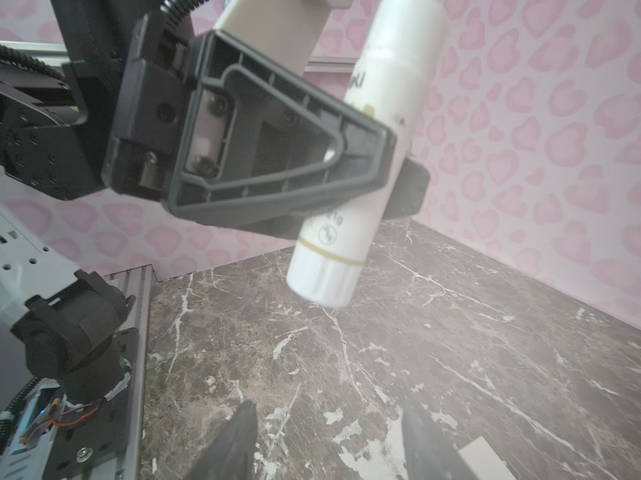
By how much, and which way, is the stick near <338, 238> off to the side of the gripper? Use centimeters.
0.4 centimetres right
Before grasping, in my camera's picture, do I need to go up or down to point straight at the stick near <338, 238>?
up
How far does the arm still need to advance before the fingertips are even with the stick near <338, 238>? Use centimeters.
~1.2 centimetres
